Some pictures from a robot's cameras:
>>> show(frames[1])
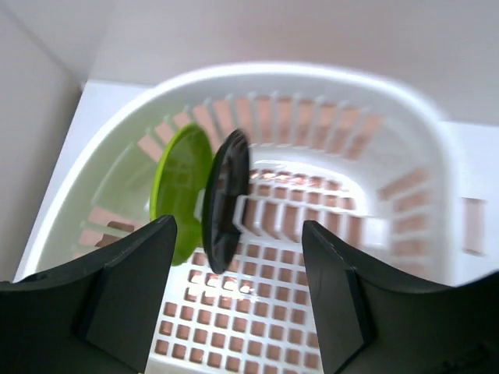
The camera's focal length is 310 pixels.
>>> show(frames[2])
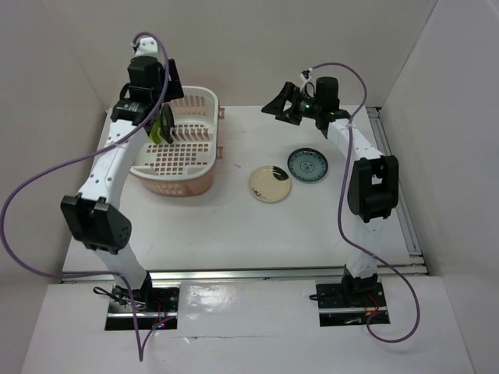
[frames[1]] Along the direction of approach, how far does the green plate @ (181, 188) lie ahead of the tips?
115 mm
